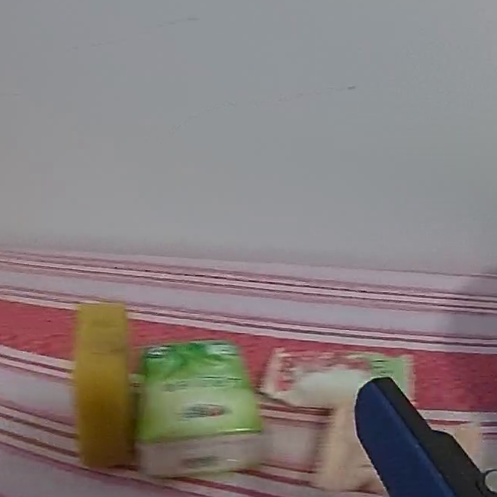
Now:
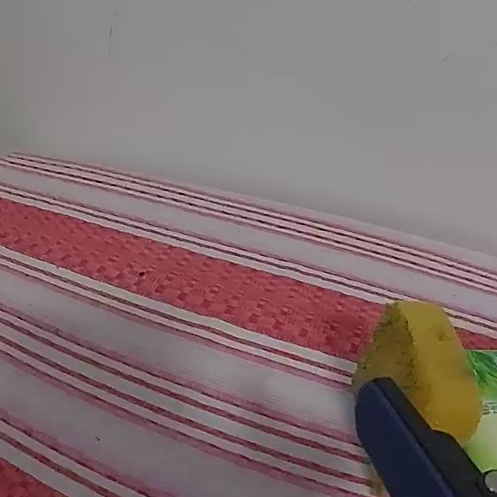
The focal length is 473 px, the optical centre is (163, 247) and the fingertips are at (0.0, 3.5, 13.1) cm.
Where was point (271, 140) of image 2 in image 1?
[104, 204]
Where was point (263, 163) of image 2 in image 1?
[103, 224]
